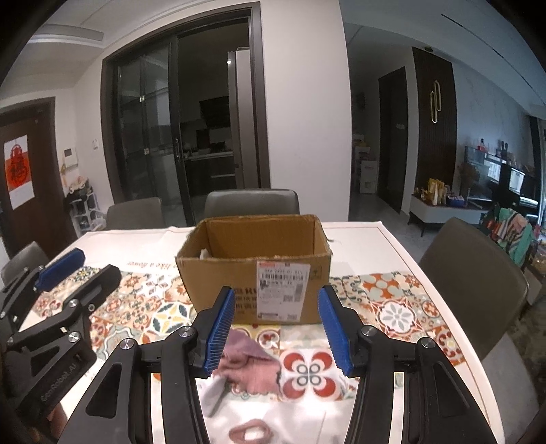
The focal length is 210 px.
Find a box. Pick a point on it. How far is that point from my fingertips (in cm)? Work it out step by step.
Where the fingertips would meet: pixel (277, 293), depth ≈ 12.9 cm
Box: pixel (287, 248), depth ≈ 43.2 cm
Ahead = object depth - fingertip depth = 43.2 - 12.9 = 30.3 cm
Right of the fingertips ≈ 2.2 cm
Down from the fingertips ≈ -0.9 cm
Total distance = √(ahead² + right² + down²) = √(30.3² + 2.2² + (-0.9)²) = 30.4 cm
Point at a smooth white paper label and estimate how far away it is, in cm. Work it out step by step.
Location: (281, 282)
Edges: (256, 290), (305, 292)
Span in the image = √((305 - 256)² + (292 - 290)²) = 49 px
Actual span ≈ 7.3 cm
Depth = focal length × actual span / span in the image = 210 × 7.3 / 49 = 31.3 cm
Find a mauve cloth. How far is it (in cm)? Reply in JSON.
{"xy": [245, 364], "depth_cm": 27.2}
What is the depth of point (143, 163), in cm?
154.6
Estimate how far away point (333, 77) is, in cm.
108.8
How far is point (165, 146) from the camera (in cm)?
147.7
